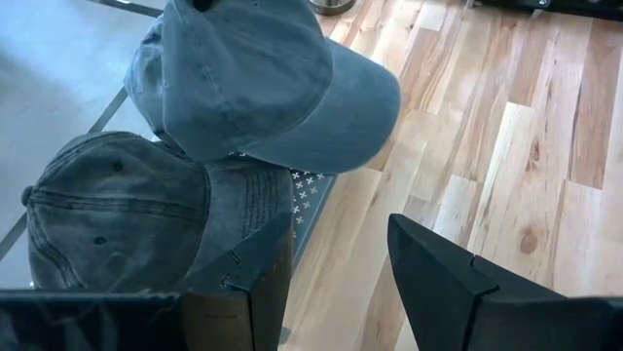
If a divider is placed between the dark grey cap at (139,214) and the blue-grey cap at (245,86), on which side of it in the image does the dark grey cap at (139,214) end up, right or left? left
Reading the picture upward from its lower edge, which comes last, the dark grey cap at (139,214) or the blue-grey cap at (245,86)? the blue-grey cap
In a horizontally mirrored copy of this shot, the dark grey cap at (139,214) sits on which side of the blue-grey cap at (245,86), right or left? right
